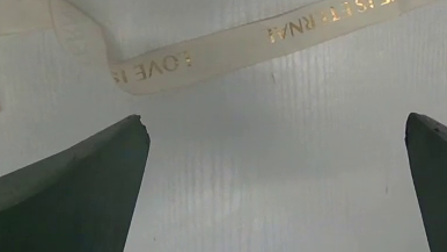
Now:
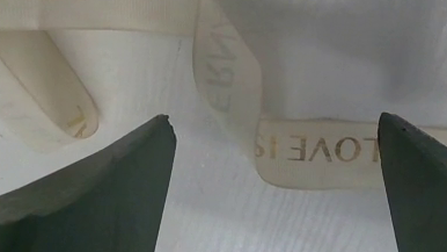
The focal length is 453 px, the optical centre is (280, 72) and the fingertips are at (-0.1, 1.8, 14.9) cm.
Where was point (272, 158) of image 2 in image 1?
[126, 82]
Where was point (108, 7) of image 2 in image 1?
out of view
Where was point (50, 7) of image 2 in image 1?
out of view
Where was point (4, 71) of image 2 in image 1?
out of view
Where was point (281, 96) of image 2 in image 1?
[119, 48]
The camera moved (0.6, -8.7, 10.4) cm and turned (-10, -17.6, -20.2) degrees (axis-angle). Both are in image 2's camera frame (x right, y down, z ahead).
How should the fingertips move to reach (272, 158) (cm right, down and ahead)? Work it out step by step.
Same point in image 1: (126, 82)
Lens distortion: small
Corrected for the turn = (126, 82) rotated by (10, 17.6, 20.2) degrees = (286, -23)
Parallax in y = -23 - 158 = -181 px
Pixels from centre = -23 - 72 = -95 px
Depth = (focal length × move down - pixels from centre × move ahead) / parallax = (453 × (-8.7) - (-95) × 10.4) / (-181) = (-3941.1 - (-988)) / (-181) = -2953.1 / (-181) = 16.3 cm
Right of the camera = (x - centre x) × depth / focal length = (272 - 280) × 16.3 / 453 = -0.3 cm
Down from the camera = (y - centre y) × depth / focal length = (158 - 72) × 16.3 / 453 = 3.1 cm
From the fingertips = (right, down, depth) - fingertips = (-0.3, 3.1, 16.3) - (-0.1, 1.8, 14.9) = (-0.2, 1.3, 1.4) cm
Between the fingers? no
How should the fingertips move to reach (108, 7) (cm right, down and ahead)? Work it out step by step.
Same point in image 1: out of view, so can't triangulate
Depth ≈ 16.1 cm
Right of the camera = (x - centre x) × depth / focal length = (108 - 280) × 16.1 / 453 = -6.1 cm
Down from the camera = (y - centre y) × depth / focal length = (7 - 72) × 16.1 / 453 = -2.3 cm
From the fingertips = (right, down, depth) - fingertips = (-6.1, -2.3, 16.1) - (-0.1, 1.8, 14.9) = (-6.0, -4.1, 1.2) cm
Between the fingers? no
